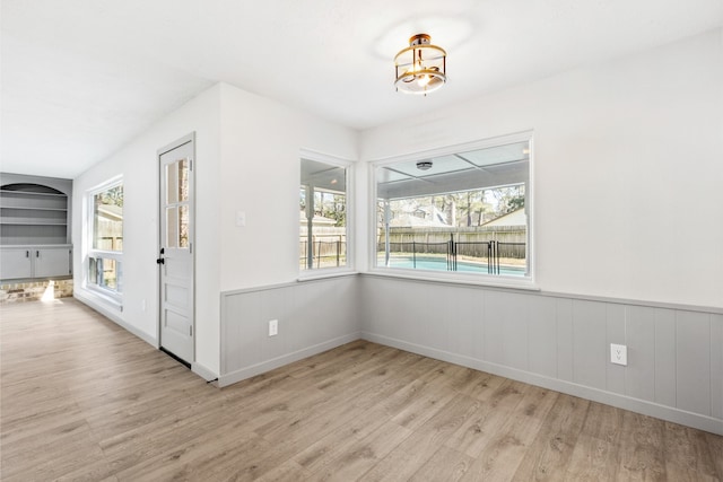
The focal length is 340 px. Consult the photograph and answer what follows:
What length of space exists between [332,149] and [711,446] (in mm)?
3566

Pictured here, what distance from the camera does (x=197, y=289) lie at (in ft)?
9.59

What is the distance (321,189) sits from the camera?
367 centimetres

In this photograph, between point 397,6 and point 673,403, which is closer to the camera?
point 397,6

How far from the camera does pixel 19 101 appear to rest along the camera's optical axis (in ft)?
9.98

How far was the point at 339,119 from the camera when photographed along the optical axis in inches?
139

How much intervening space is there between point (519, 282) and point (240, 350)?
2373 millimetres

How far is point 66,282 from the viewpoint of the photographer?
680 centimetres

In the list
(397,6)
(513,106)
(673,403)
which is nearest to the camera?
(397,6)

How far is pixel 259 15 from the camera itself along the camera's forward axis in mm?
1894

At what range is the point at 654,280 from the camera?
2.21 m

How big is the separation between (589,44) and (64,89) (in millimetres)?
4003

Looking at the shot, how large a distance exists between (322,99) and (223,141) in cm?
96

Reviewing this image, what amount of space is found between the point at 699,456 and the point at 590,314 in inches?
35.4

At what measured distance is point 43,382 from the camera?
277cm

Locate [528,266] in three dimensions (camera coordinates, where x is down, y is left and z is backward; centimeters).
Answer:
(22, -138, -281)

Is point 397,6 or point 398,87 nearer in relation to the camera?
point 397,6

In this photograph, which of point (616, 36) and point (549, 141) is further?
point (549, 141)

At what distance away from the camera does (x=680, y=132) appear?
6.97ft

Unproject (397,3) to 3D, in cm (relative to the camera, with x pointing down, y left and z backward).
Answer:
(-125, -19, -179)

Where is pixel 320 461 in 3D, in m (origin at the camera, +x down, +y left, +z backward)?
(1.17, 0.22, -1.80)

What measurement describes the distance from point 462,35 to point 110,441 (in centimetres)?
319

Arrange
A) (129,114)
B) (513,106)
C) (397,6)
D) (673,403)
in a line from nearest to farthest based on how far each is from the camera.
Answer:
1. (397,6)
2. (673,403)
3. (513,106)
4. (129,114)
